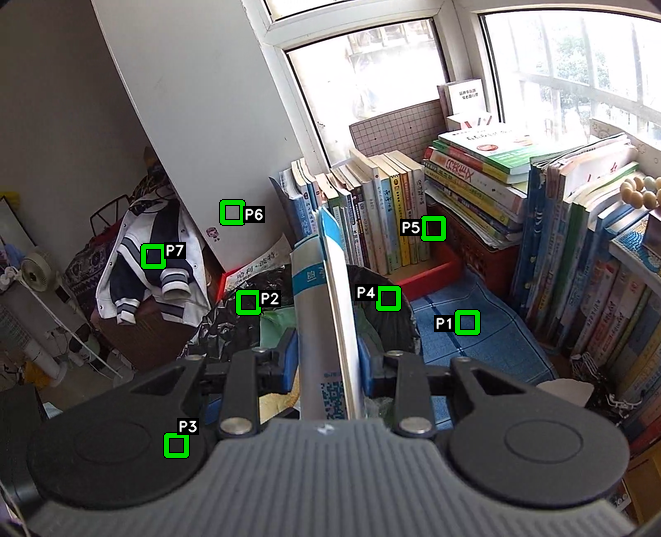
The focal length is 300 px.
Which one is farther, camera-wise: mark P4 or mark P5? Mark P5.
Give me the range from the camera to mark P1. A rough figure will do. 0.48 m.
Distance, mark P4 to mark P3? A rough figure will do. 0.26 m.
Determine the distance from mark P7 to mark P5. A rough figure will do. 0.67 m.
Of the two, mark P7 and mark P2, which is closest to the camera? Mark P2.
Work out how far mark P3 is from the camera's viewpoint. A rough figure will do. 0.05 m.
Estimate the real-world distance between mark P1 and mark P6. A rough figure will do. 0.56 m.
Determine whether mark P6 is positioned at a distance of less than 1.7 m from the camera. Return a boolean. True
